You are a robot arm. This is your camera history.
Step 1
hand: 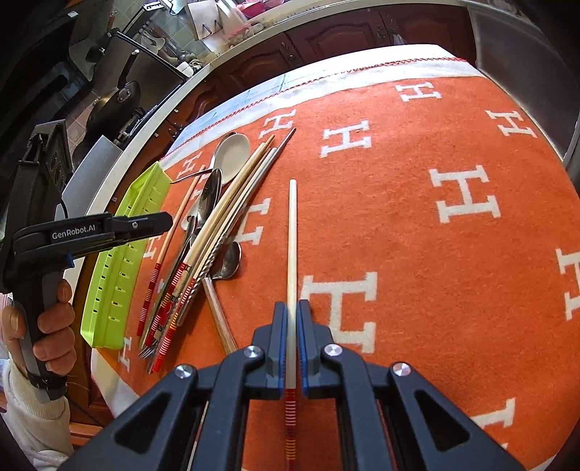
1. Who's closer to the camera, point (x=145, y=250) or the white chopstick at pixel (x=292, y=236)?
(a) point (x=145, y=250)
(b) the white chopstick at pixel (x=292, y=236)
b
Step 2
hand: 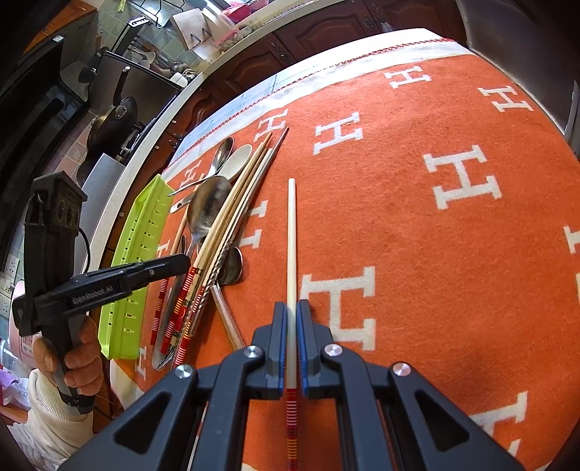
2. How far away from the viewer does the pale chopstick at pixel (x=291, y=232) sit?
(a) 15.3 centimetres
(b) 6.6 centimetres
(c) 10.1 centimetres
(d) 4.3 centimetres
a
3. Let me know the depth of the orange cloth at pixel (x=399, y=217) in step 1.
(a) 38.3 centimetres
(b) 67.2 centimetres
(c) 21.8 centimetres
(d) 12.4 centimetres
d
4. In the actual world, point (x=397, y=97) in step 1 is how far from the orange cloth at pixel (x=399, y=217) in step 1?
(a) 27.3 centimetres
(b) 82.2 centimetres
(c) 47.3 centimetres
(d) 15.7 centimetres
d
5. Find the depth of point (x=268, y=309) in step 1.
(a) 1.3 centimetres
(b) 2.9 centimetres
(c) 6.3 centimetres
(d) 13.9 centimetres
d
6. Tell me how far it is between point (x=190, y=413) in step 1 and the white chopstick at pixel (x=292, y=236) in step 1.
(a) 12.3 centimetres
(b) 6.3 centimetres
a
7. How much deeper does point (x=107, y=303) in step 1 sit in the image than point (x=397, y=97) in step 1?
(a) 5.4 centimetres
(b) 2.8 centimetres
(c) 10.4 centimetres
b
